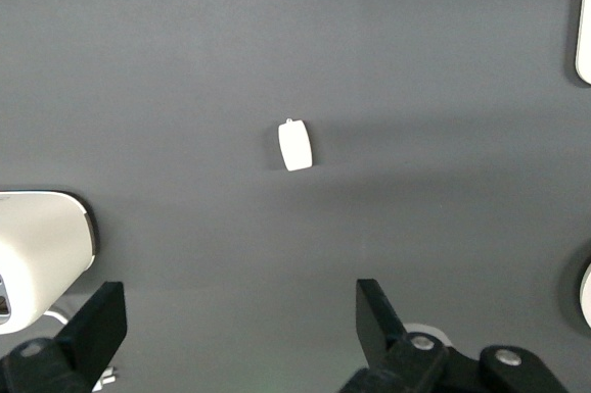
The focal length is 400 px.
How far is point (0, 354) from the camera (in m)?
0.67
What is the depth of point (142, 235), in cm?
59.5
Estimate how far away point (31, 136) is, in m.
0.56
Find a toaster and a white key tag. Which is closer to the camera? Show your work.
Toaster: at (8, 254), depth: about 43.6 cm
White key tag: at (296, 145), depth: about 51.4 cm
Comparison: 43.6 < 51.4
Answer: toaster
